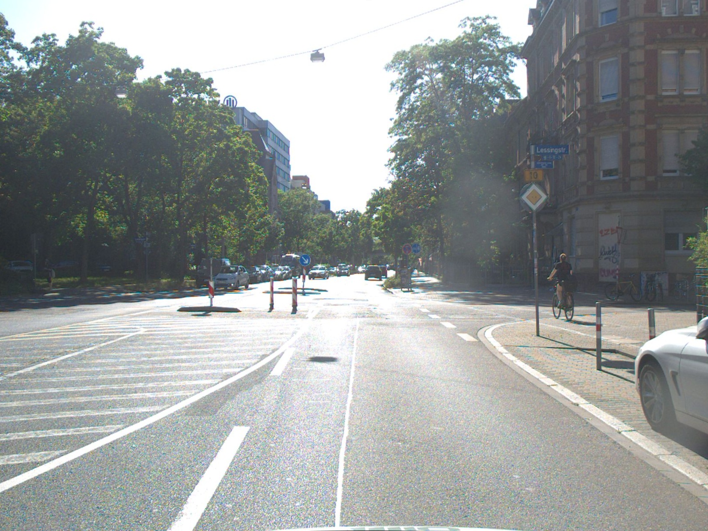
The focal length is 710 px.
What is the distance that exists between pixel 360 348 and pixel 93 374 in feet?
15.9

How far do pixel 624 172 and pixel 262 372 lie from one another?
27608 millimetres

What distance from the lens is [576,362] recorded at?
1089cm

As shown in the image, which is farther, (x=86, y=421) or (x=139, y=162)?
(x=139, y=162)

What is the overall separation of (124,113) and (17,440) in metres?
37.1

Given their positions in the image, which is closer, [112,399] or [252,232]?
[112,399]

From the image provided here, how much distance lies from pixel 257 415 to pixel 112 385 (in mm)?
2477

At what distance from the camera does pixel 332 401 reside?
792 cm

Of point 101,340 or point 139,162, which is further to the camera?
point 139,162

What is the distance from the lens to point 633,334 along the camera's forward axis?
46.7ft

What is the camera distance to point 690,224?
108ft

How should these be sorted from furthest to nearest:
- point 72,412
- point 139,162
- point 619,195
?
point 139,162, point 619,195, point 72,412

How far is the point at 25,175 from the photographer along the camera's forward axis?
36138 millimetres

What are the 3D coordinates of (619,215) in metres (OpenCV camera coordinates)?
(12.55, -2.25, 33.54)

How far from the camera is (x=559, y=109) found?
4083cm

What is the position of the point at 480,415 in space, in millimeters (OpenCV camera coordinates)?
(1280, 1448, 7224)

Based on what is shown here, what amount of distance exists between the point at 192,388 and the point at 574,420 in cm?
433

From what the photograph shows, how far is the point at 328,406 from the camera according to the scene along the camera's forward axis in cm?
776

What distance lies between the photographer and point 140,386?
342 inches

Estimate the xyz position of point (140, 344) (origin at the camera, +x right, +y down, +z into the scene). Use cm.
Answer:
(-383, 136, 1294)

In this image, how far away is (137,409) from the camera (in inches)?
290

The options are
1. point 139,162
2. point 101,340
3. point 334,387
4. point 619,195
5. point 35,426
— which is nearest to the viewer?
point 35,426

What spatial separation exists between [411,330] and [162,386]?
821cm
